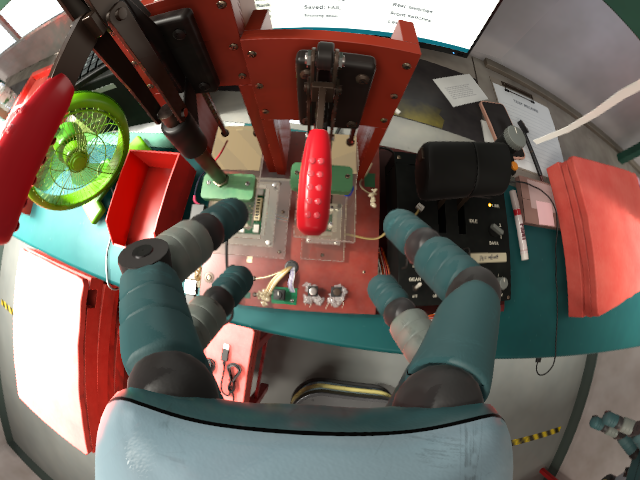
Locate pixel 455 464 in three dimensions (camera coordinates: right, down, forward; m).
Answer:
(0.018, 0.030, 0.024)

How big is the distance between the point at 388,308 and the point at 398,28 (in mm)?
194

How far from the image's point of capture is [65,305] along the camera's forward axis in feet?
1.210

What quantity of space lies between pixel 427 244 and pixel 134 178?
0.479m

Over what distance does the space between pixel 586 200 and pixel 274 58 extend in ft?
1.932

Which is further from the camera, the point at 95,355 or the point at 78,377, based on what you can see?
the point at 95,355

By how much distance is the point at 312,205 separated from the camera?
12.6 cm

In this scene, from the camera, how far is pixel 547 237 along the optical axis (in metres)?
0.423

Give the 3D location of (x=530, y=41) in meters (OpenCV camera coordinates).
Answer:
(0.511, -0.482, 0.375)

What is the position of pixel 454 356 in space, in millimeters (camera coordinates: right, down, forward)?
(27, 23, 45)

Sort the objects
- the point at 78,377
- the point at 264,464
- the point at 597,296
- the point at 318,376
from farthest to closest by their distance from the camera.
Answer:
the point at 318,376 → the point at 78,377 → the point at 597,296 → the point at 264,464

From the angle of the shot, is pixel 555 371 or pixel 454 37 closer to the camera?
pixel 454 37

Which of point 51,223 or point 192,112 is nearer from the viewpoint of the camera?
point 192,112

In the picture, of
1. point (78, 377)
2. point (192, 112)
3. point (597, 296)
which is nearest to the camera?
point (192, 112)

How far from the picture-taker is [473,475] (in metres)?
0.022

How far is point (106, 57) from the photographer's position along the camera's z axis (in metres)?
0.088

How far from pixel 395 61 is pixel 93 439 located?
0.859 metres

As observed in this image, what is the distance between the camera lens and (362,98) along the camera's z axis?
180 millimetres

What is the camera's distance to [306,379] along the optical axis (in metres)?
1.062

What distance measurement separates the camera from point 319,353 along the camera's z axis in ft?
3.557

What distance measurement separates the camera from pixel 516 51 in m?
0.425

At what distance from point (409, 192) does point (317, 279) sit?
175mm

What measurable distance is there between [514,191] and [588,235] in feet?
0.617
